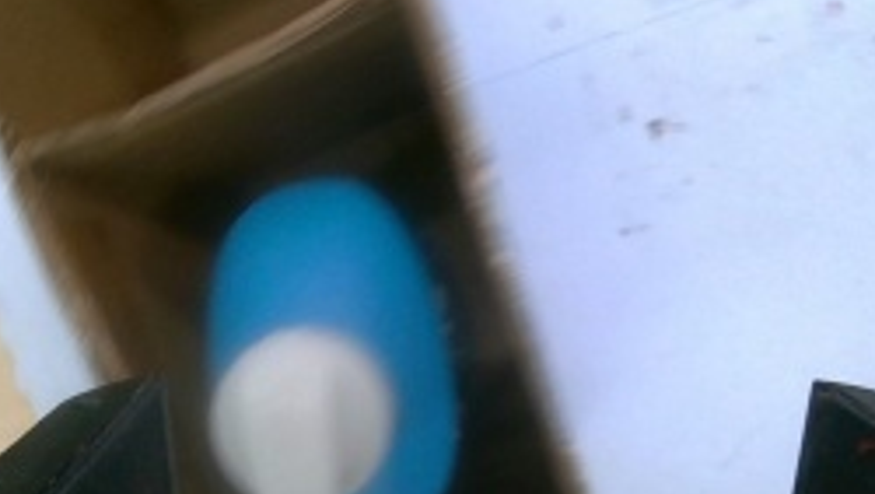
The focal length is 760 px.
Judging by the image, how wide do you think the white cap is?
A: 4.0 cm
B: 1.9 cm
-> A
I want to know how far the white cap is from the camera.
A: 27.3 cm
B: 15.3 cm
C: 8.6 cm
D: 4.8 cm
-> B
